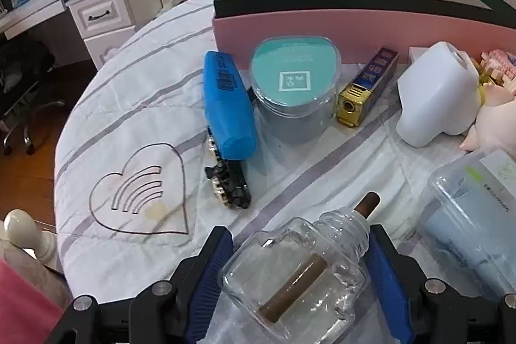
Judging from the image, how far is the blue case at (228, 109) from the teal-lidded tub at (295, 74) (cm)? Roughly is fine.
4

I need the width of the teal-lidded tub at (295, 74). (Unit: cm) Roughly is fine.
4

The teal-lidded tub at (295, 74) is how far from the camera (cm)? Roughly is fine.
15

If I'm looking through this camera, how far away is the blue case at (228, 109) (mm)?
140

